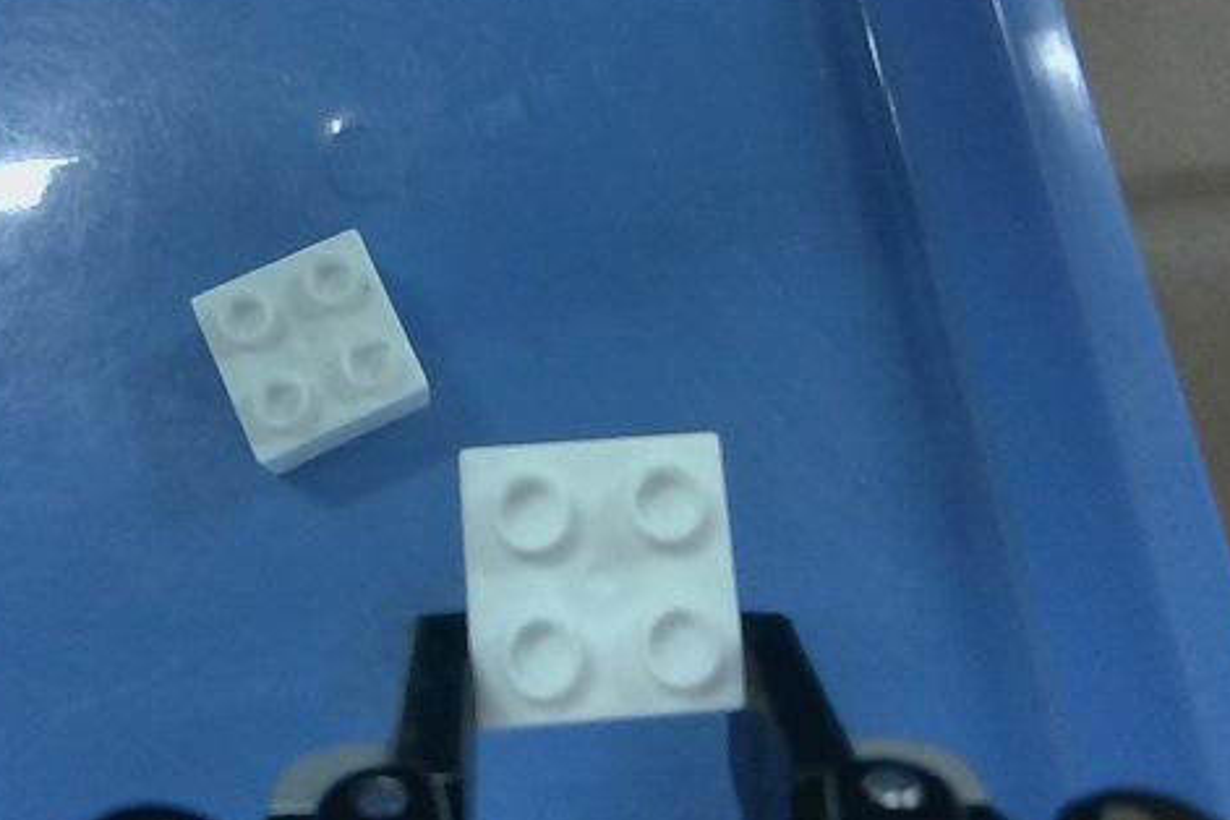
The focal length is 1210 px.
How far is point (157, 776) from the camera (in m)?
0.21
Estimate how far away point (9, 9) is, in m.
0.25
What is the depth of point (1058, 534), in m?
0.22
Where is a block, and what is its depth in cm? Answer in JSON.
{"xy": [601, 599], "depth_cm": 14.5}
